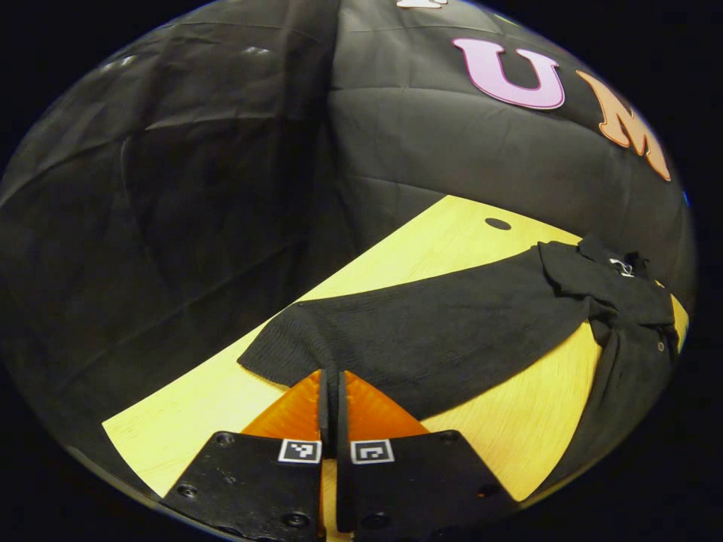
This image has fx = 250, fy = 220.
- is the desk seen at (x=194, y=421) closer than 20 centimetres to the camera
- yes
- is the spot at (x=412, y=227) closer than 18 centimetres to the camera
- no
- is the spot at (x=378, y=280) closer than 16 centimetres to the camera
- no
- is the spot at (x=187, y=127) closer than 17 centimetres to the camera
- no
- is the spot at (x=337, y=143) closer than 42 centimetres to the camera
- no
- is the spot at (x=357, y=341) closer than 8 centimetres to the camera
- no
